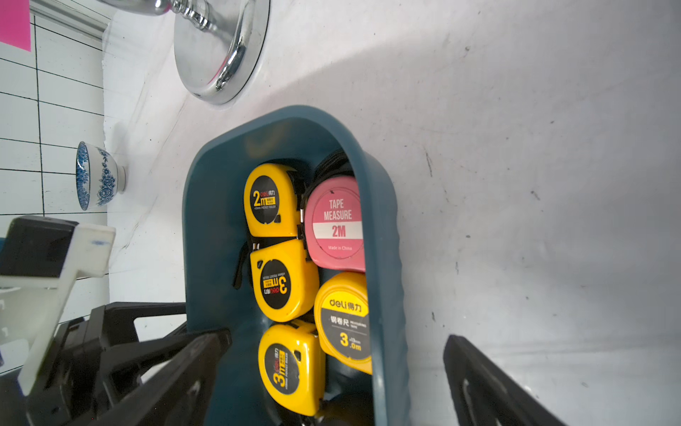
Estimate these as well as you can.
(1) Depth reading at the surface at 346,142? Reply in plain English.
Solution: Looks like 10.6 cm.
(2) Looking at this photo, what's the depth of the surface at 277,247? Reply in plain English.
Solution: Somewhere near 17.8 cm.
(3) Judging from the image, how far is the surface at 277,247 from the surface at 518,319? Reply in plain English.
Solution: They're about 14.9 cm apart.
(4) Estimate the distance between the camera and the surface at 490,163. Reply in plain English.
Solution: Looks like 12.6 cm.
